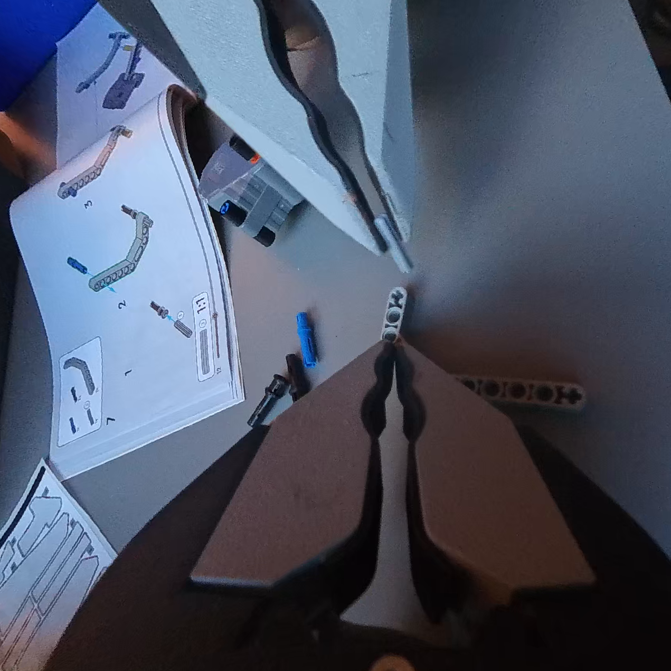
(1) I need to know which is nearer the camera, the bent beam located at <520, 388> or the bench located at <520, 155>.
1. the bench
2. the bent beam
Solution: 2
(2) Check which of pixel <615, 643> and pixel <255, 523> is farther from the camera.
1. pixel <255, 523>
2. pixel <615, 643>
Solution: 1
(3) Checking: how far is pixel <303, 202> from my camera right now?
1. 21.5 cm
2. 41.9 cm
3. 81.6 cm
Solution: 1
(4) Give me the depth of pixel <279, 403>.
1. 32.9 cm
2. 18.3 cm
Solution: 2
(5) Estimate the true distance between the bench located at <520, 155> and the bent beam located at <520, 388>.
1. 6.4 cm
2. 9.2 cm
Solution: 2
